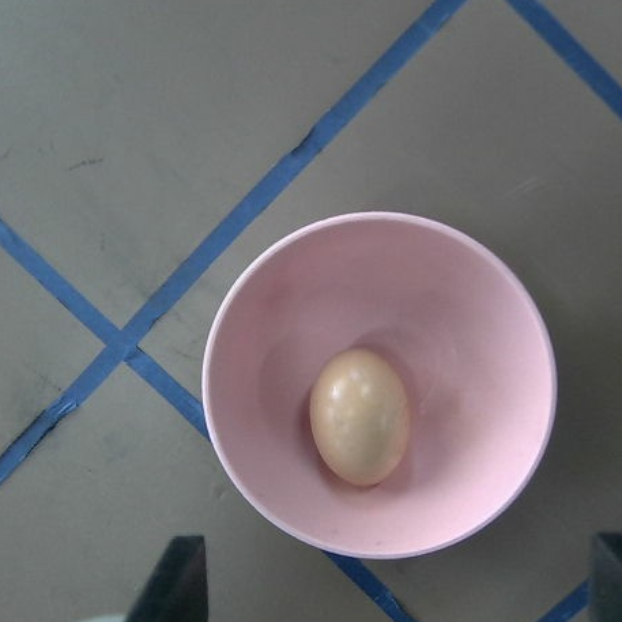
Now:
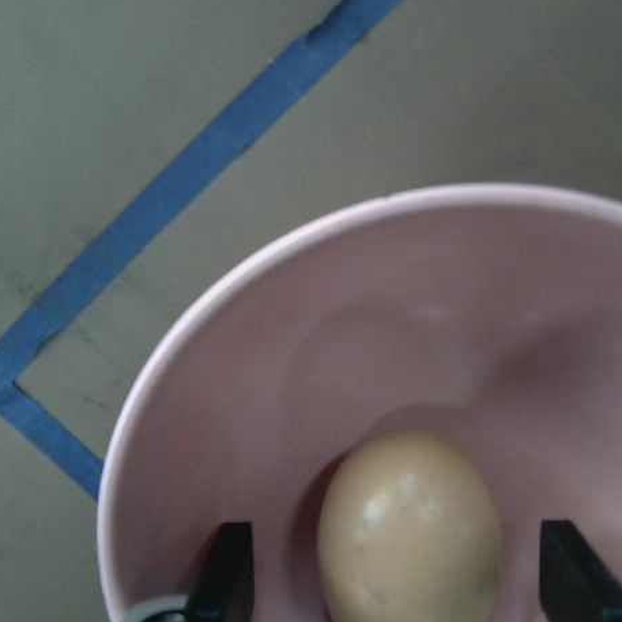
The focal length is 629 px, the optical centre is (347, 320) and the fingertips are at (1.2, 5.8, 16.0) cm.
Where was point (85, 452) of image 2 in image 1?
[175, 385]
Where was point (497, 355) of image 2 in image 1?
[401, 310]
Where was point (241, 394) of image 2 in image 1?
[264, 332]
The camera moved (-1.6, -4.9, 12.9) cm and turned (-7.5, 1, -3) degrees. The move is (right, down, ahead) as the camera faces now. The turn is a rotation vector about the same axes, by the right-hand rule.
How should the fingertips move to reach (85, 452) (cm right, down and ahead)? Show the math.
In image 1: (175, 385)
Lens distortion: small
With the camera's turn undone = (175, 385) rotated by (7.5, -1, 3) degrees = (163, 293)
Shift in y = 293 - 452 = -159 px
Pixels from centre = 293 - 320 = -27 px
Depth = (focal length × move down - pixels from centre × move ahead) / shift = (629 × (-4.9) - (-27) × 12.9) / (-159) = (-3082.1 - (-348.3)) / (-159) = -2733.8 / (-159) = 17.2 cm
Right of the camera = (x - centre x) × depth / focal length = (85 - 347) × 17.2 / 629 = -7.2 cm
Down from the camera = (y - centre y) × depth / focal length = (452 - 320) × 17.2 / 629 = 3.6 cm
Offset = (right, down, depth) - fingertips = (-7.2, 3.6, 17.2) - (1.2, 5.8, 16.0) = (-8.4, -2.2, 1.2) cm
If I closed now, would that point be between the fingertips? no
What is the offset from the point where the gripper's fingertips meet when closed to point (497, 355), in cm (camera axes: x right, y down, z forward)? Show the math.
In image 1: (401, 310)
Lens distortion: small
With the camera's turn undone = (401, 310) rotated by (7.5, -1, 3) degrees = (393, 230)
Shift in y = 230 - 355 = -125 px
Pixels from centre = 230 - 320 = -90 px
Depth = (focal length × move down - pixels from centre × move ahead) / shift = (629 × (-4.9) - (-90) × 12.9) / (-125) = (-3082.1 - (-1161)) / (-125) = -1921.1 / (-125) = 15.4 cm
Right of the camera = (x - centre x) × depth / focal length = (497 - 347) × 15.4 / 629 = 3.7 cm
Down from the camera = (y - centre y) × depth / focal length = (355 - 320) × 15.4 / 629 = 0.9 cm
Offset = (right, down, depth) - fingertips = (3.7, 0.9, 15.4) - (1.2, 5.8, 16.0) = (2.5, -4.9, -0.6) cm
If I closed now, would that point be between the fingertips? no
